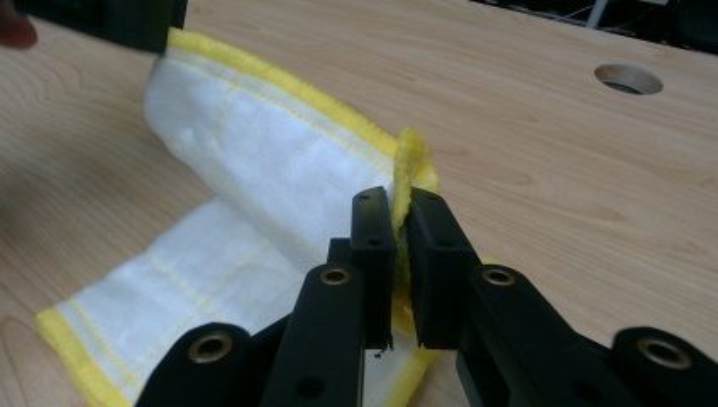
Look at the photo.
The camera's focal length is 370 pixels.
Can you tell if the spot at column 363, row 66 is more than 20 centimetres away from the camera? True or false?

true

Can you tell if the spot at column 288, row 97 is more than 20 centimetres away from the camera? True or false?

false

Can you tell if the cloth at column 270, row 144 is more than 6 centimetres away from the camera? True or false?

true

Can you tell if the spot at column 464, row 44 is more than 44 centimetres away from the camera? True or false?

false

